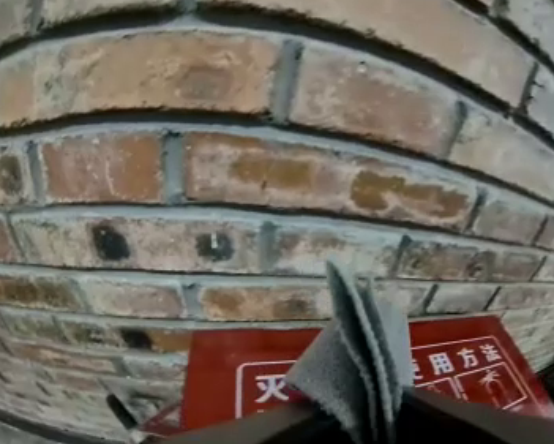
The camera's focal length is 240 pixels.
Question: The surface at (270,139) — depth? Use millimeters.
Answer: 158 mm

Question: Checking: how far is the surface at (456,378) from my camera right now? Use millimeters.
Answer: 141 mm

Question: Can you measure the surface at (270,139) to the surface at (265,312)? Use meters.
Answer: 0.151 m

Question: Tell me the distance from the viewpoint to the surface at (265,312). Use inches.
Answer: 8.8 in

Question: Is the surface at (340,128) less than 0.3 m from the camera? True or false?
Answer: true

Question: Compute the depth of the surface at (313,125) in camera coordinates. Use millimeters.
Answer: 152 mm

